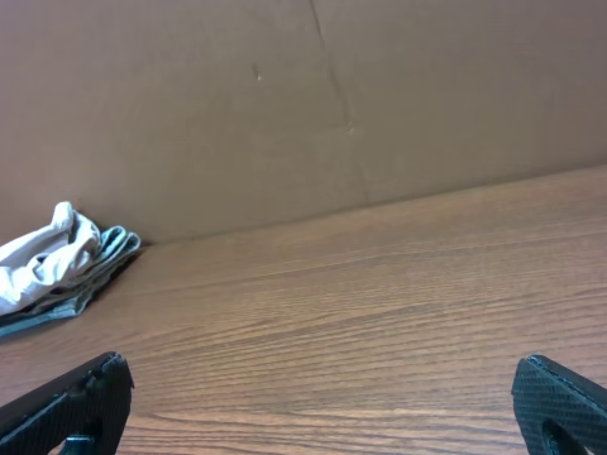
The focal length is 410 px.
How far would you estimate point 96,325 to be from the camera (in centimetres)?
57.4

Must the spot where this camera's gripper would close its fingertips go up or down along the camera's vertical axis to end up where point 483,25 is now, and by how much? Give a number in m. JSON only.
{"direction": "up", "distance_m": 0.277}

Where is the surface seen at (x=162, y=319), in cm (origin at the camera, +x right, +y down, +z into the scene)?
(-18.0, 11.8, 53.3)

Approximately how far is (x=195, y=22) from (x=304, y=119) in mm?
192

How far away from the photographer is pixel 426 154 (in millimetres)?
582

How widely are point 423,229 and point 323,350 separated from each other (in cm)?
22.8

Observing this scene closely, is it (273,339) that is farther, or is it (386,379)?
(273,339)

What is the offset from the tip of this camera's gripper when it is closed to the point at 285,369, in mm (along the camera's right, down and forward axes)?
(-20, 96, 282)

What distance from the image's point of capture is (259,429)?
0.33 meters

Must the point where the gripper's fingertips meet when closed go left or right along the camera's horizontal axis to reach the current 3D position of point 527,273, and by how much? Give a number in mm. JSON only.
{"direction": "right", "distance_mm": 214}

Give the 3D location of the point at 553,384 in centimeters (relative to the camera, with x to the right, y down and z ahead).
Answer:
(4.9, 3.1, 7.8)

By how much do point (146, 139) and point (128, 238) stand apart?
186mm

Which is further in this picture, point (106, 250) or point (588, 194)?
point (106, 250)

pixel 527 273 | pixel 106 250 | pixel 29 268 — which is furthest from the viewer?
pixel 106 250

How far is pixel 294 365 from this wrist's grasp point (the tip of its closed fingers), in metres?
0.30

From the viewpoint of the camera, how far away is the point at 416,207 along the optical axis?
1.934 feet

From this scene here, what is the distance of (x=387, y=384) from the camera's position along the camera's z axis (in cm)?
32.5

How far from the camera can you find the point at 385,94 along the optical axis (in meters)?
0.55

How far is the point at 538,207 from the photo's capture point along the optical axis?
485 mm

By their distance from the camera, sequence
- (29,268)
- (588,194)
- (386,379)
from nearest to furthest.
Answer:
1. (386,379)
2. (588,194)
3. (29,268)

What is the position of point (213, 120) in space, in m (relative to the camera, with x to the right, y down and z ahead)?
(-0.135, -0.161, 0.624)

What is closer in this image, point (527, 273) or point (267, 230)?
point (527, 273)

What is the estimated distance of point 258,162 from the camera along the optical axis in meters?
0.65

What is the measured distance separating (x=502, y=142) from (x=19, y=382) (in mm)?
687

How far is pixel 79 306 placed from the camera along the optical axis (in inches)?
24.60

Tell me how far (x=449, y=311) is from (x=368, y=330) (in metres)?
0.08

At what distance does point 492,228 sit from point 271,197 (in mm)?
345
